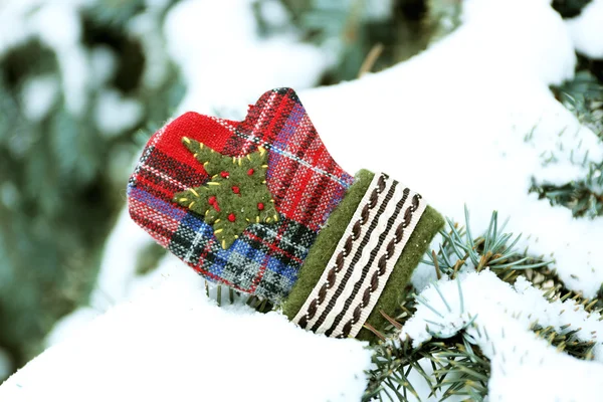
Q1. With the gripper opened to 2.8 cm, will the plaid mitten near (281, 215) fit between the fingers? (yes/no)
A1. no

Q2. How much does the mitten cuff near (362, 258) measure along its longest side?
A2. 5.8 cm

Q3. What distance separates the plaid mitten near (281, 215) from the camera?
A3. 21.6 cm

